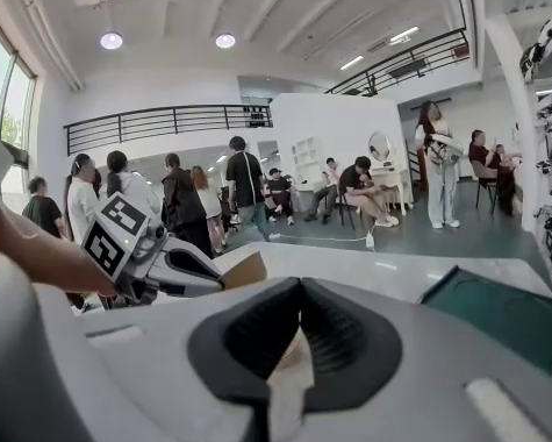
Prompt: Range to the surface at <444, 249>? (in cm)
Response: 145.8

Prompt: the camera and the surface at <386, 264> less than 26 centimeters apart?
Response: no

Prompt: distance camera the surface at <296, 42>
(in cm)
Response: 468.6

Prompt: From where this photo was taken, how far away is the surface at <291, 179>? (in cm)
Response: 539.8

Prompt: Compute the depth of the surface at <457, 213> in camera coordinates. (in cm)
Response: 198.2

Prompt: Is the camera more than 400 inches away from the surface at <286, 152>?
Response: no

